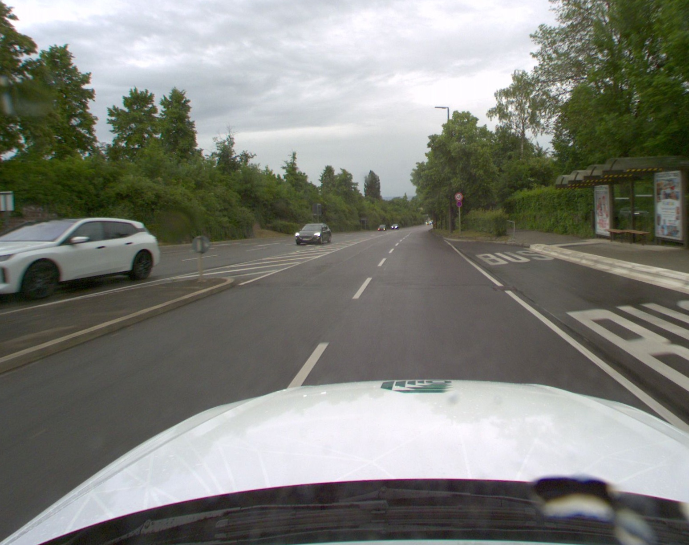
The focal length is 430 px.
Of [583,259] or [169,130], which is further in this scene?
[169,130]

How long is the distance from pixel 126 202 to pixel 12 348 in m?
27.0

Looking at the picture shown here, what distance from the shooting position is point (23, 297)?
977cm

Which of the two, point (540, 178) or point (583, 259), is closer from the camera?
point (583, 259)

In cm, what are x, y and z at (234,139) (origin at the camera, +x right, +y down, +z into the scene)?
(-1174, -1461, 4850)

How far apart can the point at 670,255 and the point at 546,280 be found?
4097mm

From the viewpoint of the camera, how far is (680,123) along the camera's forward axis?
399 inches

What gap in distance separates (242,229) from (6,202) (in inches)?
824

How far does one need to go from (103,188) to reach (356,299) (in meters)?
27.7

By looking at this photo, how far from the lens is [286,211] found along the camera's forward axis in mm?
54558

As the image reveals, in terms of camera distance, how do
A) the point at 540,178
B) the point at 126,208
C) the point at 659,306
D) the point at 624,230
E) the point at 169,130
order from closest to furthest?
the point at 659,306, the point at 624,230, the point at 126,208, the point at 540,178, the point at 169,130

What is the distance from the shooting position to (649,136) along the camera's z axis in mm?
13335

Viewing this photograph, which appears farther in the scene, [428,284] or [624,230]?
[624,230]

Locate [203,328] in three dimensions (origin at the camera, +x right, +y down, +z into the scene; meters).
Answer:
(-1.91, 0.74, 6.61)

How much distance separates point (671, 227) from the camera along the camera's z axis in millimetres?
11519

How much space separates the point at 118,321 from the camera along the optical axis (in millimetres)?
6908

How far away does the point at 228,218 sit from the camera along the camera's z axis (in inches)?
1556

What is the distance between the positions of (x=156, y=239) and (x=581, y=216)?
17233 millimetres

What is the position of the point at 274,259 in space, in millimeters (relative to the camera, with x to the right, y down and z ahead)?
(-2677, -582, 18250)

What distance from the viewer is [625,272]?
9294mm

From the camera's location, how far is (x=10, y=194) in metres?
20.5

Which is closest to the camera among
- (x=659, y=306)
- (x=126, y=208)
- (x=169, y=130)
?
(x=659, y=306)

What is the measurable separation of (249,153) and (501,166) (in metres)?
27.1
